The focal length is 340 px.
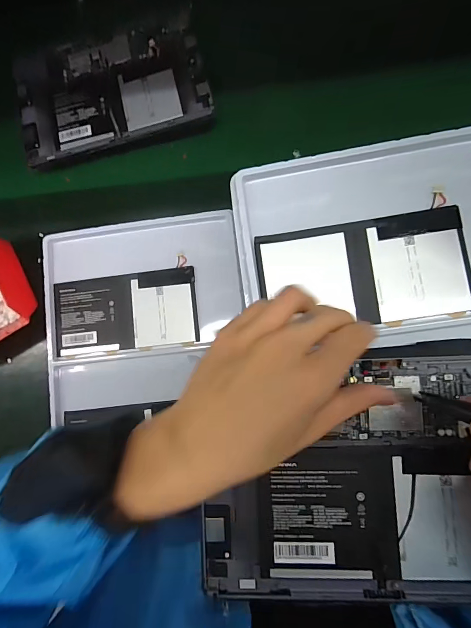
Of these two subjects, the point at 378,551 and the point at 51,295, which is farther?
the point at 51,295

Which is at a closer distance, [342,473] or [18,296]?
[342,473]

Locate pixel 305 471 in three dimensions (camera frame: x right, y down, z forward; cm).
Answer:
(5.2, 11.7, 25.4)

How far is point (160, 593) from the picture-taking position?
266mm

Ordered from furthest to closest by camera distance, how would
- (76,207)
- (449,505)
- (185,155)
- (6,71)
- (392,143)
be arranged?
(6,71), (76,207), (185,155), (392,143), (449,505)

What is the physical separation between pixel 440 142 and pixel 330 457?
0.906 ft

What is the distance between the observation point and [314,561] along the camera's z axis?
0.815 feet

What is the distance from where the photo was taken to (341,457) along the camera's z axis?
0.832ft

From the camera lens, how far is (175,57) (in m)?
0.441

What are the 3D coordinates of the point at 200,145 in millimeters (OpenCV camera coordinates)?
(-47, -227, 457)

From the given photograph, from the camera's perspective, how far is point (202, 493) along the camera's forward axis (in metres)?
0.194

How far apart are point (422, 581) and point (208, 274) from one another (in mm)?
333

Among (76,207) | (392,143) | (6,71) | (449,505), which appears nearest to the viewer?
(449,505)

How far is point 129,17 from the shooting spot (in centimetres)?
46.0

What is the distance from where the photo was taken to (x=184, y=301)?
40.8cm

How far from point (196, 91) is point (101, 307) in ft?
0.991

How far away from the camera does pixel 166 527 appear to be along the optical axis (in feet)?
1.105

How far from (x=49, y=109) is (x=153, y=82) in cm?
14.4

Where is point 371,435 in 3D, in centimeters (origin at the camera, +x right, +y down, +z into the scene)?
(10.2, 9.0, 25.5)

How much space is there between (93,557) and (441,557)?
0.237 m

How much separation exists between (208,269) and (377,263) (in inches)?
7.58

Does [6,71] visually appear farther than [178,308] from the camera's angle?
Yes

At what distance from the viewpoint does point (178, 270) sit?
41.3 centimetres
